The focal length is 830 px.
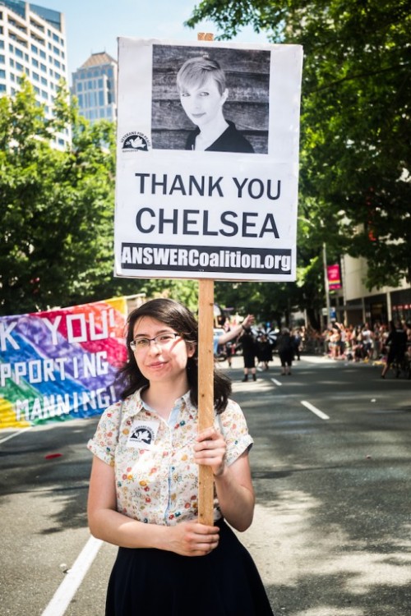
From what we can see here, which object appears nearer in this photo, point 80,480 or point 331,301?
point 80,480

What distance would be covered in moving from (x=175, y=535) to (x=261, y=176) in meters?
1.39

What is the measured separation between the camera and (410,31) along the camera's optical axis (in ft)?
59.1

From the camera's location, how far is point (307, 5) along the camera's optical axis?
18.7 meters

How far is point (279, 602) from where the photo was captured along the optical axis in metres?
5.21

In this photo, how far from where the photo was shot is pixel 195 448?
2.77m

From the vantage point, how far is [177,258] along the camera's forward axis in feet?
10.5

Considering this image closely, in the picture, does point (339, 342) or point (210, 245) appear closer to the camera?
point (210, 245)

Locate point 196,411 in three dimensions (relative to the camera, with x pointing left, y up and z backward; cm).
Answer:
(3, -38, -305)

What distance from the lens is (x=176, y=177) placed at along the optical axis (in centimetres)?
317

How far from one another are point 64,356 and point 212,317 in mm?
8916

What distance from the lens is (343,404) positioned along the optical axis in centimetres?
1777

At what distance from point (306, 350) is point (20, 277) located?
115 ft

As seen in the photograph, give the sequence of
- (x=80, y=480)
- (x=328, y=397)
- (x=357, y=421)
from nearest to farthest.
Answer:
(x=80, y=480)
(x=357, y=421)
(x=328, y=397)

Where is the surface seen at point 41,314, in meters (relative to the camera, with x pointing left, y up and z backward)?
(2.30, -0.10, -11.70)

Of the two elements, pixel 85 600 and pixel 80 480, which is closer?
pixel 85 600

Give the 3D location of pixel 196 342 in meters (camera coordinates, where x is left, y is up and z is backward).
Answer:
(0.03, -0.14, -3.24)

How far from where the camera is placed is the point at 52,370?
11.7m

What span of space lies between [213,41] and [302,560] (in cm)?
416

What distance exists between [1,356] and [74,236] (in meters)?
22.9

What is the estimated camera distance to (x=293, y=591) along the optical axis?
5.40m

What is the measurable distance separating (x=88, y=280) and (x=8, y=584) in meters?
36.1

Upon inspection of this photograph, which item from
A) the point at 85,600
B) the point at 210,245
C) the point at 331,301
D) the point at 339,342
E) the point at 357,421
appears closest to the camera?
the point at 210,245
